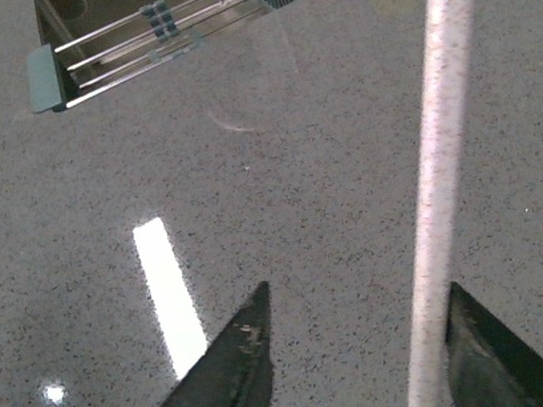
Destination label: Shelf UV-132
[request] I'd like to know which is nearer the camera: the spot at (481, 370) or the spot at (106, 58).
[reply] the spot at (481, 370)
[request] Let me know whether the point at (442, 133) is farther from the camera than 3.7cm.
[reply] yes
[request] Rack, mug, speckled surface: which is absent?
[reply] Mug
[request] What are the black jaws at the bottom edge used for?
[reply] Grasping objects
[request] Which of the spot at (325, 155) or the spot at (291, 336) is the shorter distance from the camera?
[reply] the spot at (291, 336)
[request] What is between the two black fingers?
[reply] A long pale rod
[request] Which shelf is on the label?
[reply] UV-132
